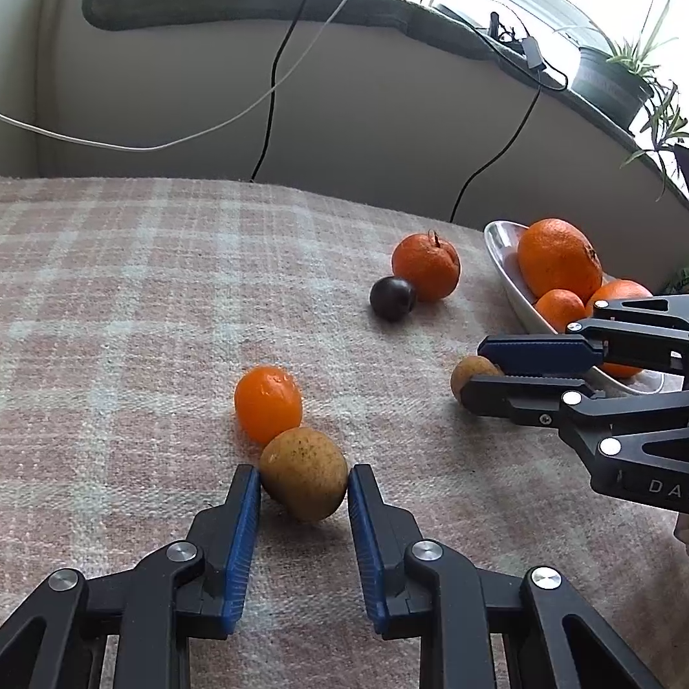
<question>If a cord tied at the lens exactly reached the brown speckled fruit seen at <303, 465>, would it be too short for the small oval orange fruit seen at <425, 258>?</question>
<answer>yes</answer>
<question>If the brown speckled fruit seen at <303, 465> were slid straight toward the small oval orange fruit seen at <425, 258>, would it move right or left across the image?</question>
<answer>right</answer>
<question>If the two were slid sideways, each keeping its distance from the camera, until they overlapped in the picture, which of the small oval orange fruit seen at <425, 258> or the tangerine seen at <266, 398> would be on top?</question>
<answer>the tangerine</answer>
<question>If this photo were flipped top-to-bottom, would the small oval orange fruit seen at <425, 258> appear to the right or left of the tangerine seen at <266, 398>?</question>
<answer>right</answer>
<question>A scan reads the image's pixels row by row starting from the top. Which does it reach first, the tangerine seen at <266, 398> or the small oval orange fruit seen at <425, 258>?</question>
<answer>the small oval orange fruit</answer>
